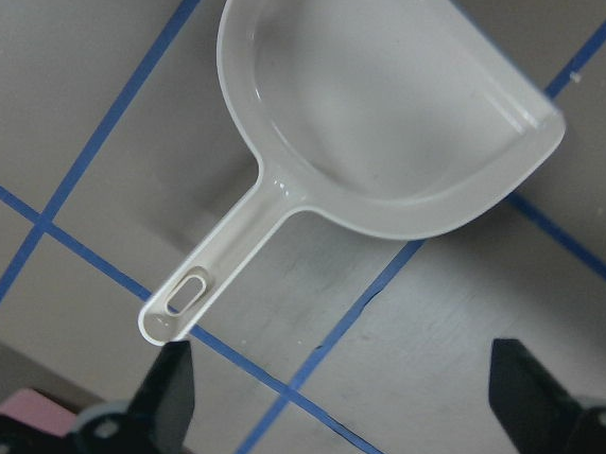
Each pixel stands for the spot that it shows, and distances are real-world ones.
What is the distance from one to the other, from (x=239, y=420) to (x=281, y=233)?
0.174 metres

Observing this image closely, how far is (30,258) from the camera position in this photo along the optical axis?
40.1 cm

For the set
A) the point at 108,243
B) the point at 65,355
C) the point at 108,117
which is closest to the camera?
the point at 108,117

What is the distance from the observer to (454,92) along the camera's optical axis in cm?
35.4

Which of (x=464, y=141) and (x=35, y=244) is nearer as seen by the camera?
(x=464, y=141)

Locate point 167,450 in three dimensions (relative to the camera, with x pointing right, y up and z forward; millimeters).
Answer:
(-30, -49, 108)

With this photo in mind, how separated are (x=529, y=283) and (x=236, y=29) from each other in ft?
0.963

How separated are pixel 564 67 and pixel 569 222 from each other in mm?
115

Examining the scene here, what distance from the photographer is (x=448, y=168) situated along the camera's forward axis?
368 millimetres

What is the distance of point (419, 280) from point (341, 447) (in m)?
0.168

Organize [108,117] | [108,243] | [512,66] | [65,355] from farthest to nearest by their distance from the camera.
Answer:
[65,355] → [108,243] → [108,117] → [512,66]

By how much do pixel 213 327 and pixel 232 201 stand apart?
10.9cm

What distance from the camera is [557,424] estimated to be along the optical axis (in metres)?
0.105

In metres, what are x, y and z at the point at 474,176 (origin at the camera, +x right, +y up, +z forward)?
(0.127, 0.037, 0.366)

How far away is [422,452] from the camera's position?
436 millimetres

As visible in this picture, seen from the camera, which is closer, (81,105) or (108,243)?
(81,105)

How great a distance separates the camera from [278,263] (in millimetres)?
395

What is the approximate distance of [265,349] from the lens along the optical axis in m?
0.415

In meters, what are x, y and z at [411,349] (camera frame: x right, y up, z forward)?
(0.089, -0.101, 0.410)

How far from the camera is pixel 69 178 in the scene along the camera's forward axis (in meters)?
0.383

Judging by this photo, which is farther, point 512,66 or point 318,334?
point 318,334

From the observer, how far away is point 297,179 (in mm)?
336

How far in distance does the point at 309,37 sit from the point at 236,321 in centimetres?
22.8
